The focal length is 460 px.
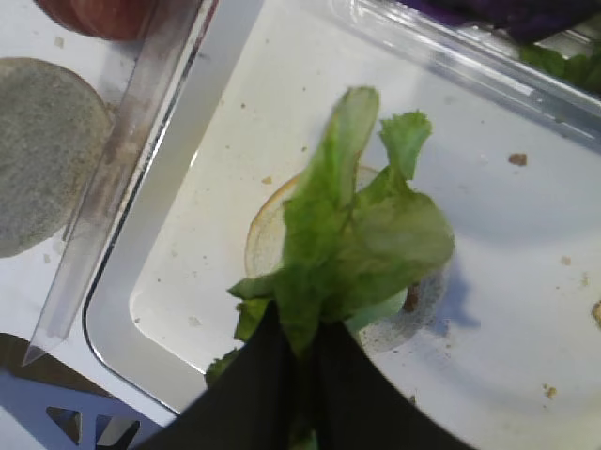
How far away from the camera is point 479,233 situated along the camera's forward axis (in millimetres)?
203

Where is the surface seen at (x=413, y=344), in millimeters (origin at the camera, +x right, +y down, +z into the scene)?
(53, 64, 221)

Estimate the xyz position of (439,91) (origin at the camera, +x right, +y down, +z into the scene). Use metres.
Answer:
(0.057, -0.051, 0.194)

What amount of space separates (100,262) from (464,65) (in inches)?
7.92

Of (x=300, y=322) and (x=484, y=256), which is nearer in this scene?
(x=300, y=322)

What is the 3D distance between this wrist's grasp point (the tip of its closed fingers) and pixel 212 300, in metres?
0.130

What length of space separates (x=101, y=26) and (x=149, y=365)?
16.7 cm

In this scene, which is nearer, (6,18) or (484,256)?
(484,256)

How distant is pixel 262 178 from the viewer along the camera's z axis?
21.9 centimetres

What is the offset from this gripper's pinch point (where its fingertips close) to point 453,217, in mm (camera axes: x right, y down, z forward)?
(67, -30, 84)

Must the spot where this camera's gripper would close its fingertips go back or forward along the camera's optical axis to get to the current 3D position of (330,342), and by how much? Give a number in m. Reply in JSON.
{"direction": "back", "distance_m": 0.024}

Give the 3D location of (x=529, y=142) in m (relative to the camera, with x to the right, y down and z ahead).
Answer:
(0.093, -0.029, 0.191)

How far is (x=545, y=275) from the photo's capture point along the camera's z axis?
0.657 feet

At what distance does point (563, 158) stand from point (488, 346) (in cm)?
9.0

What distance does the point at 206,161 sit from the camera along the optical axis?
223 millimetres

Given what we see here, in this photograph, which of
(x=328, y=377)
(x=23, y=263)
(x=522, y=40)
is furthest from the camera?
(x=23, y=263)

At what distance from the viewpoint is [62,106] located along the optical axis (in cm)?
19.1

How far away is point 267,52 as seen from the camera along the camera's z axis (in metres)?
0.207

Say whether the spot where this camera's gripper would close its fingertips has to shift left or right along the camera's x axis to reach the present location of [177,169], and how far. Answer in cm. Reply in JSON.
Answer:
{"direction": "left", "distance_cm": 6.0}

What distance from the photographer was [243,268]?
9.11 inches

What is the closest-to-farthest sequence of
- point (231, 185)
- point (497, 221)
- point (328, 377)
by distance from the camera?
point (328, 377), point (497, 221), point (231, 185)

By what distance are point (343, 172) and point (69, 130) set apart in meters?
0.139

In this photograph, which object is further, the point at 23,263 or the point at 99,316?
the point at 23,263

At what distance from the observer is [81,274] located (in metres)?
0.243

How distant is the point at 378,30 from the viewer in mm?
195

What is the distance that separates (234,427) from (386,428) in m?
0.022

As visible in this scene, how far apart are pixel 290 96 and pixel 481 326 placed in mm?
137
